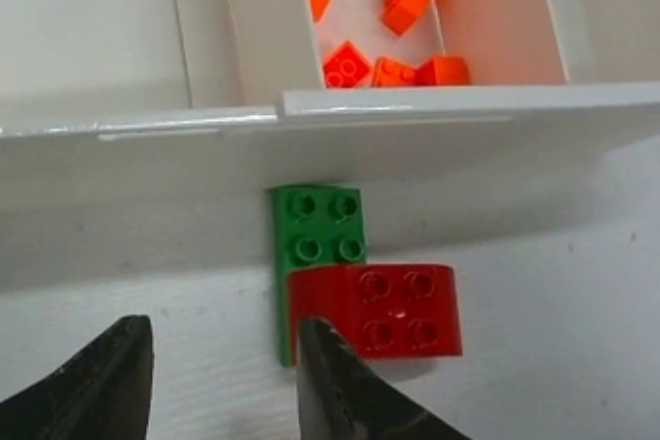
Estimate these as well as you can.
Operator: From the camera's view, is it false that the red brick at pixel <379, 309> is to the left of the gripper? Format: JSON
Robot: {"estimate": "yes"}
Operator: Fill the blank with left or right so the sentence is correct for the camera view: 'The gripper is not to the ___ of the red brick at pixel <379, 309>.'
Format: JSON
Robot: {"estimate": "right"}
